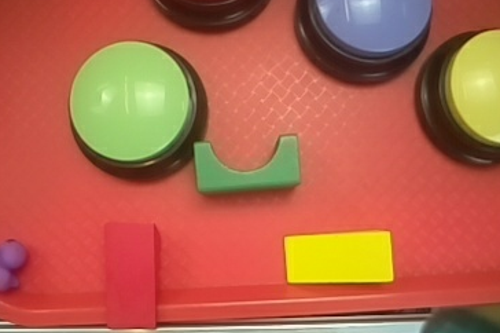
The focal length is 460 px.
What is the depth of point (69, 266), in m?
0.29
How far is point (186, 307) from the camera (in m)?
0.28
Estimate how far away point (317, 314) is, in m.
0.28
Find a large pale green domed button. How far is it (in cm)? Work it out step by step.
Pixel: (132, 105)
Endpoints: (69, 105), (199, 105)
Apparent span = 199 - 69 = 130 px
Physical span ≈ 7.4 cm
Depth = focal length * physical span / apparent span = 460 * 7.4 / 130 = 26.2 cm
